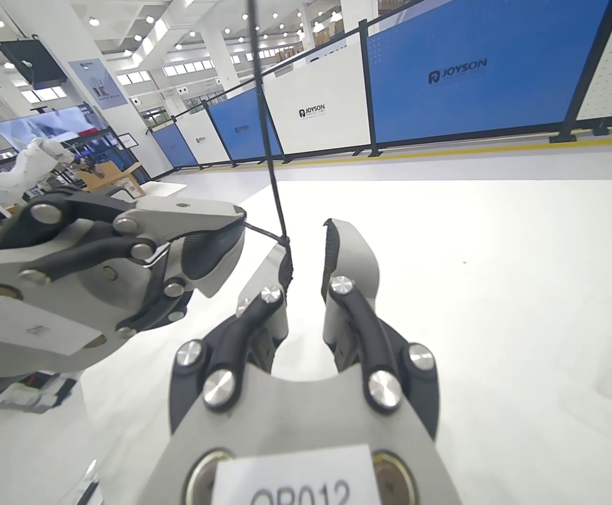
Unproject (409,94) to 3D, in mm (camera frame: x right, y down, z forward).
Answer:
(890, -1308, 1919)

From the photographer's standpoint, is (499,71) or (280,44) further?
(280,44)

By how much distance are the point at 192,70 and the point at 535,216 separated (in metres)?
7.101

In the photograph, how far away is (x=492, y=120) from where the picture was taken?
1722 millimetres

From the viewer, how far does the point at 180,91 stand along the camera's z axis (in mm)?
5084

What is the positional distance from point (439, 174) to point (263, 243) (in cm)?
172.7

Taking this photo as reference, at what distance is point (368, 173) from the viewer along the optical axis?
2.035 meters

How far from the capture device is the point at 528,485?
12.5 centimetres

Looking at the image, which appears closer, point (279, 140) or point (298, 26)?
point (279, 140)

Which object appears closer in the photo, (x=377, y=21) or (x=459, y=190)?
(x=459, y=190)

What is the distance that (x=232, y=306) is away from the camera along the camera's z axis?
1.009 feet

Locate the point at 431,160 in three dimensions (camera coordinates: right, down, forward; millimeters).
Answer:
(1053, -696, 1854)

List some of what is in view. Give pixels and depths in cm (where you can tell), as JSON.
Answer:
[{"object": "white table", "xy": [478, 286], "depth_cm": 23.2}, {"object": "small junction", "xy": [286, 240]}]

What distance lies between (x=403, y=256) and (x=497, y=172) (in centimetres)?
170.8

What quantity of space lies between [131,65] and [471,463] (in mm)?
7378

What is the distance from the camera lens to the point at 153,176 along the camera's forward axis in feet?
15.271

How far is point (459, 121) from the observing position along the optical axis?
1.842m

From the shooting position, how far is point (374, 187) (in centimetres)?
47.3
